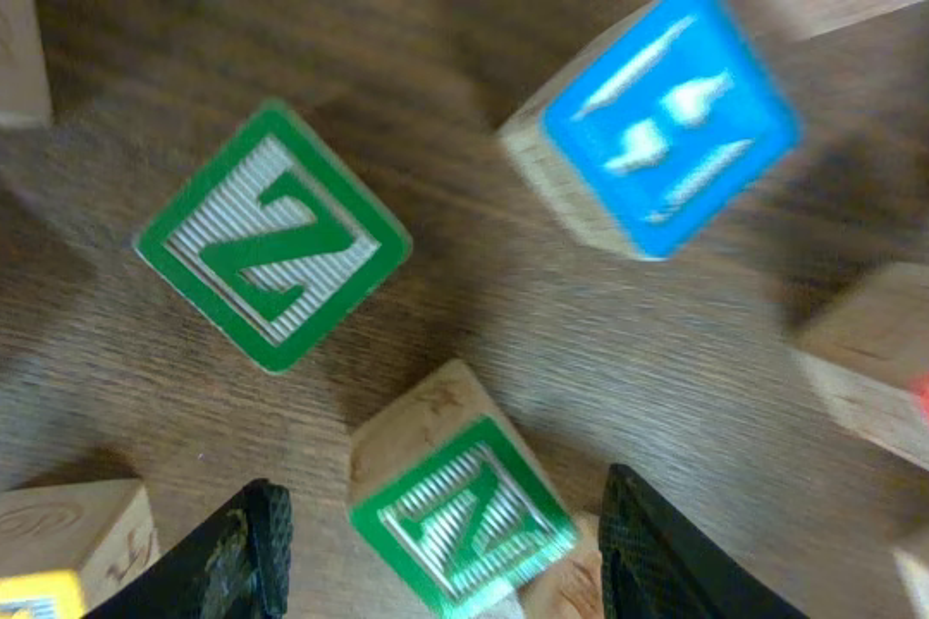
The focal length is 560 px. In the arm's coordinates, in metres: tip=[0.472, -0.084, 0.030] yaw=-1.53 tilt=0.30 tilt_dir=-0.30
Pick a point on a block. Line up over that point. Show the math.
Block: pixel (274, 241)
Going straight down, the gripper lands at: (420, 507)
Gap right in the image: about -0.022 m
Gap up in the image: about 0.046 m
Image right, in the arm's axes = (cos(yaw), sin(yaw)) = (cos(-1.53), sin(-1.53)) = (0.041, -0.999)
Image up, in the arm's axes = (-sin(yaw), cos(yaw)) = (0.999, 0.041)
Move = gap right * image right + gap up * image up = -0.022 * (0.041, -0.999) + 0.046 * (0.999, 0.041) = (0.045, 0.024) m
Goal = tip + move = (0.472, -0.084) + (0.045, 0.024) = (0.517, -0.060) m
Length of the move = sqrt(0.045^2 + 0.024^2) = 0.051 m
Lined up already (within 0.02 m)? 0.051 >= 0.02, so no
